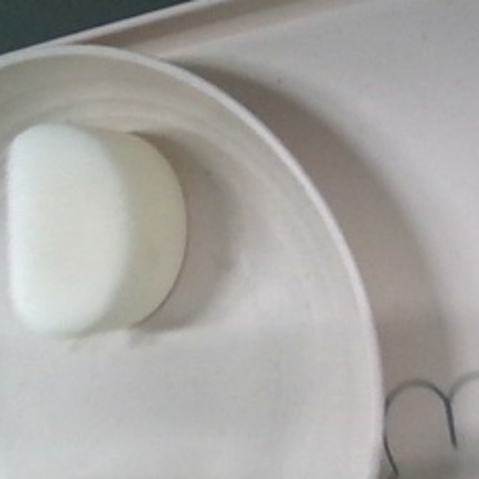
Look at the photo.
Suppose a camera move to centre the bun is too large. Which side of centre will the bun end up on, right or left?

right

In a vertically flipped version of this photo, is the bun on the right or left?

left

